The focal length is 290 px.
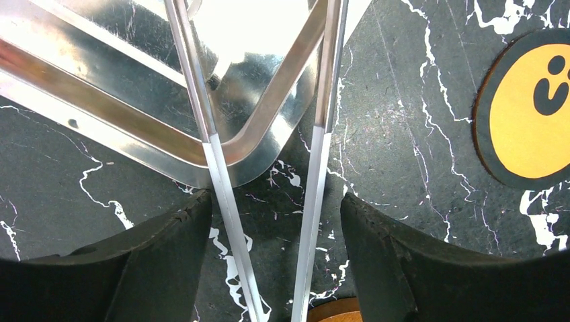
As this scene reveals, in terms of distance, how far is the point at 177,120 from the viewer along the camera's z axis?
14.3 centimetres

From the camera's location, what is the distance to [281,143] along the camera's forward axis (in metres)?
0.142

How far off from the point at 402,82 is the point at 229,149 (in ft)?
0.313

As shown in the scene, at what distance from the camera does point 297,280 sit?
16.8 centimetres

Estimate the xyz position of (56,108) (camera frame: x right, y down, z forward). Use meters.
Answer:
(-0.098, -0.025, 0.127)

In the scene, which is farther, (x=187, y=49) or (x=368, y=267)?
(x=187, y=49)

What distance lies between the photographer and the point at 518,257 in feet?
0.623

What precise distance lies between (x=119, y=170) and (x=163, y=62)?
0.195 ft

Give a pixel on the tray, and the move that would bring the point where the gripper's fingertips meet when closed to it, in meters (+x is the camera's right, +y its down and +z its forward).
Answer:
(101, 100), offset (-0.081, -0.047, -0.015)

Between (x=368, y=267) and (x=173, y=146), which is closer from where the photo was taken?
(x=368, y=267)

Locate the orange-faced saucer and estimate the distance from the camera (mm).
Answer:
(531, 114), 158 mm

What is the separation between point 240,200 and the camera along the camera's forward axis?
160 millimetres

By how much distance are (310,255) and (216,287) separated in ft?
0.203

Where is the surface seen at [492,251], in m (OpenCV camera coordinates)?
(0.138, 0.057, 0.186)

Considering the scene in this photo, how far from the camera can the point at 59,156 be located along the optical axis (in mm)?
144

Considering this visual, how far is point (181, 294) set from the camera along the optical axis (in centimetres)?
10.5

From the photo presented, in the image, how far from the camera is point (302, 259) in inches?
6.42

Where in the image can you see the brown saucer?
(333, 312)

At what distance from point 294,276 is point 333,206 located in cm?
5.1

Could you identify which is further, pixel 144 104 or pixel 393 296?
pixel 144 104
